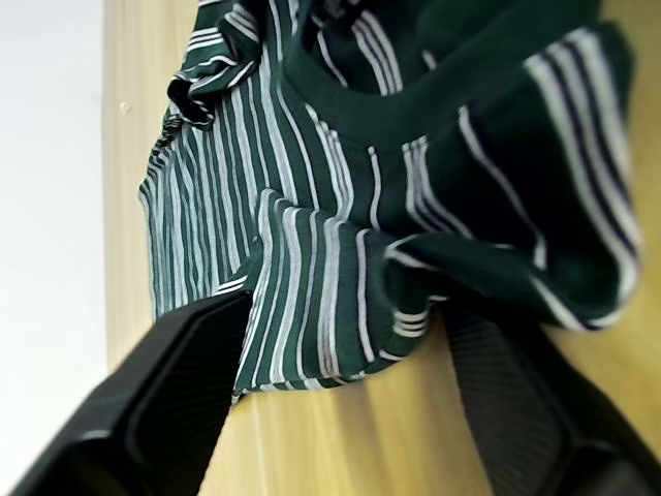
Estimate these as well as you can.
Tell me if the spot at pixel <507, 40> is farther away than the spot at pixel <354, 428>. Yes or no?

no

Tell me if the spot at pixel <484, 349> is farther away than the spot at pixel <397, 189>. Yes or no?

no

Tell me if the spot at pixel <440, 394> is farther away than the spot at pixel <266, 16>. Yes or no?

no

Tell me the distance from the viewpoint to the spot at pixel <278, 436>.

15.5 centimetres

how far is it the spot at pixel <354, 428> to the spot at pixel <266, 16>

20.8 centimetres

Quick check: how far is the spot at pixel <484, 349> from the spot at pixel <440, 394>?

3.4 centimetres

